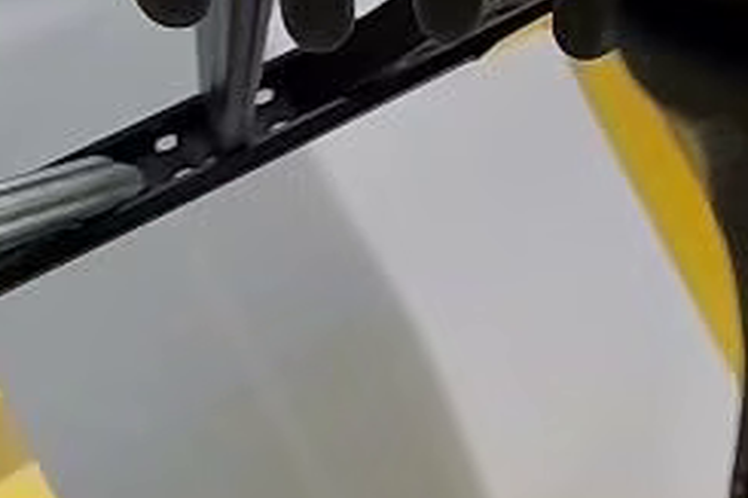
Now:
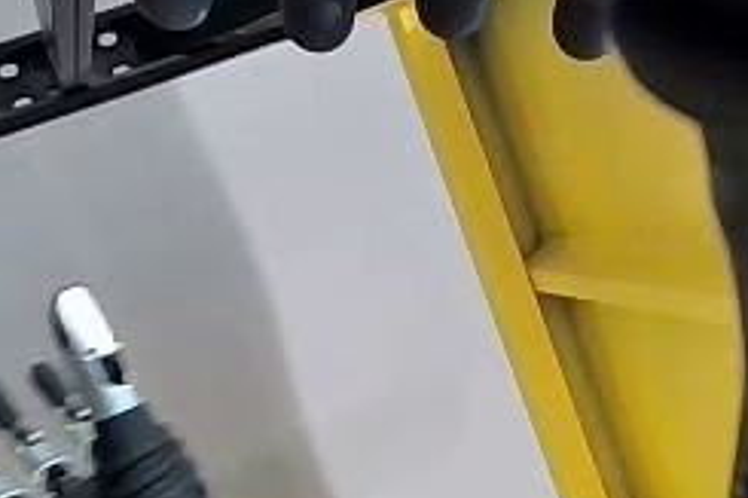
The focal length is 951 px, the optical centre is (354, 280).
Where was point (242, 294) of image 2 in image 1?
[412, 377]
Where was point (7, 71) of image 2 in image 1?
[165, 144]
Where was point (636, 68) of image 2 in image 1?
on the gripper
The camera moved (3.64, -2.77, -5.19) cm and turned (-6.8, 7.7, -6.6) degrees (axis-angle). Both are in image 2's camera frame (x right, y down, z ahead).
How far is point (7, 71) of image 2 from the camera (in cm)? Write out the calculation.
Match in image 1: (165, 144)
Lens distortion: small
Corrected for the turn = (165, 144) rotated by (6.8, -7.7, 6.6) degrees = (46, -11)
Parallax in y = -11 - 71 = -82 px
Pixels from centre = -11 - 280 = -291 px
Depth = (focal length * move down - pixels from centre * move ahead) / parallax = (951 * (-2.77) - (-291) * (-5.19)) / (-82) = (-2634.27 - 1510.29) / (-82) = -4144.56 / (-82) = 50.5 cm
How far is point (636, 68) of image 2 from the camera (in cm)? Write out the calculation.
Match in image 1: it moves with the camera, so can't triangulate
Depth by eye: about 6.8 cm
